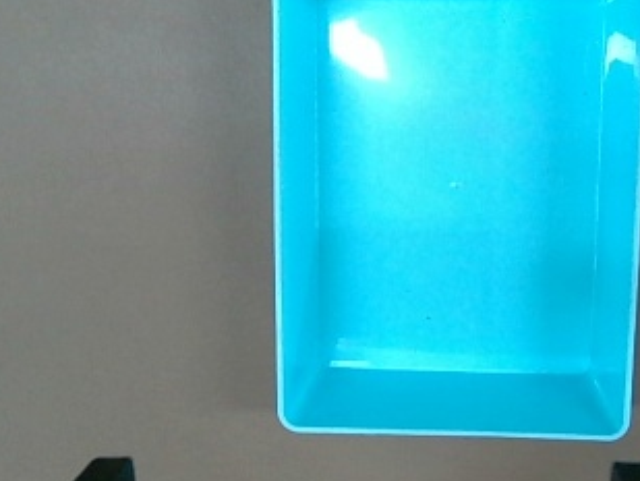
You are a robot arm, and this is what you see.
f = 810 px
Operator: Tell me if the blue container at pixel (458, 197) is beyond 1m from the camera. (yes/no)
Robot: No.
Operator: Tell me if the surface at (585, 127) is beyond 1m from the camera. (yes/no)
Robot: No.
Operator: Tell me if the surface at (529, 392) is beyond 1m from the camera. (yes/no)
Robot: No.
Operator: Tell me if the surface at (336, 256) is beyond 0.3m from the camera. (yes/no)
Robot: Yes.
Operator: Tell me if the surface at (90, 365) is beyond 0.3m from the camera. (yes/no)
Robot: Yes.
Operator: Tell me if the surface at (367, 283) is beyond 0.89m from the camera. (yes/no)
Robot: No.
